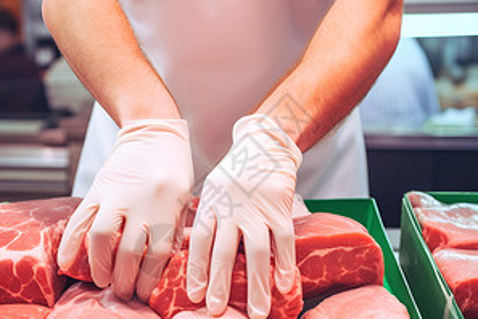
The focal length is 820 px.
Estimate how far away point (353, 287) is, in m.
0.802
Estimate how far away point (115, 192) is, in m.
0.766
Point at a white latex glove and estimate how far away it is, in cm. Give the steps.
Pixel: (247, 216)
Endpoints: (221, 313), (267, 118)
Size in the image = √((267 − 221)² + (313 − 118)²) = 200 px
Real size ≈ 18.5 cm
Depth = focal length × real size ÷ size in the image = 820 × 18.5 ÷ 200 = 75.8 cm
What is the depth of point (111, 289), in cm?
78.2
